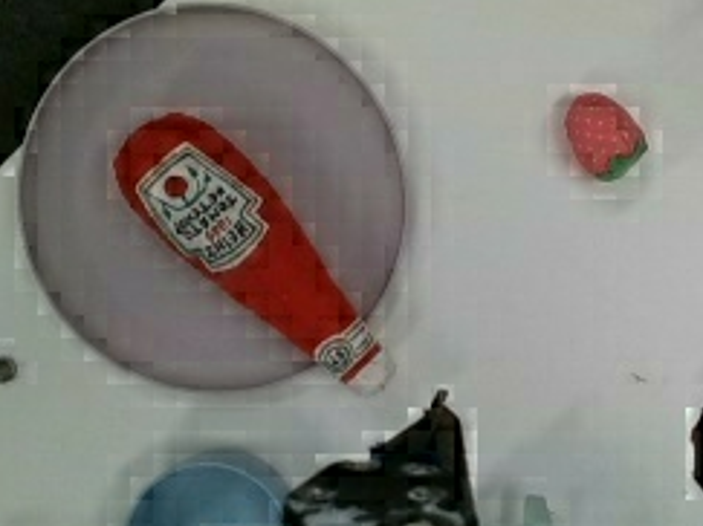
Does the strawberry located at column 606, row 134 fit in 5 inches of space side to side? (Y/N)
Y
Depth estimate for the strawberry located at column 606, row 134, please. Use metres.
Roughly 0.578 metres.
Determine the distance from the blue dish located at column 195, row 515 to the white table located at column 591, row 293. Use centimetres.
I'd say 29.1 centimetres.
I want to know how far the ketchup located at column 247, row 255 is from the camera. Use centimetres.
52.6 centimetres or so.
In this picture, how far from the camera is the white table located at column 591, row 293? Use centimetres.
I'd estimate 59.4 centimetres.
